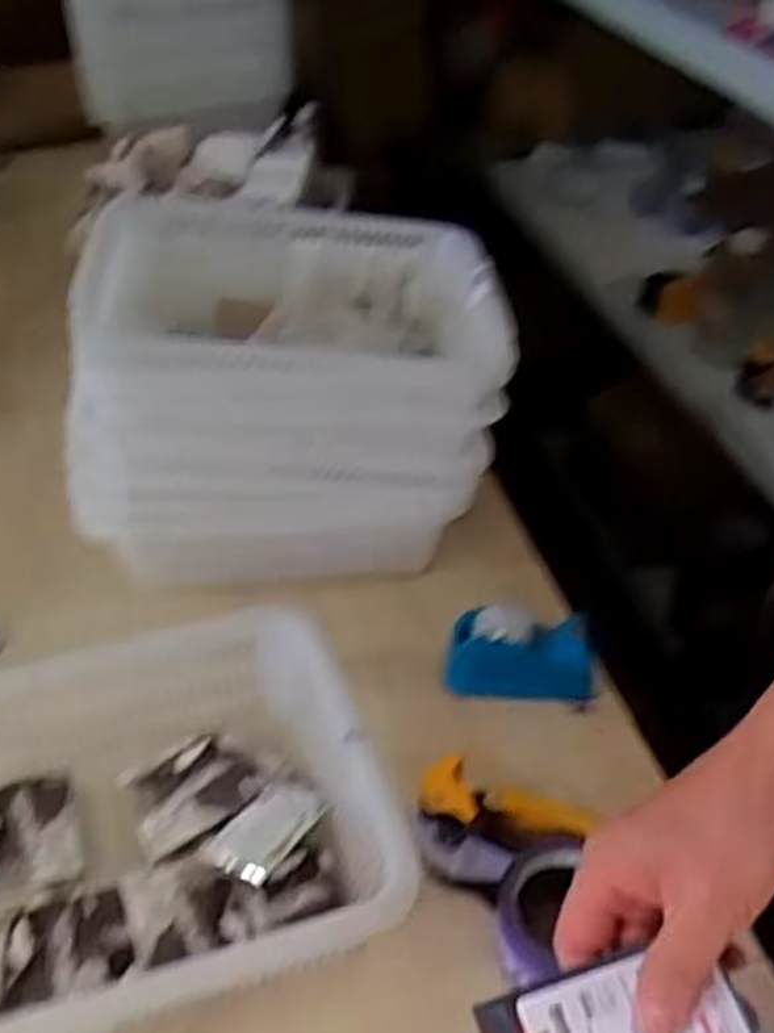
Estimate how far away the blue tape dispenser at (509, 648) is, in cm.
82.7
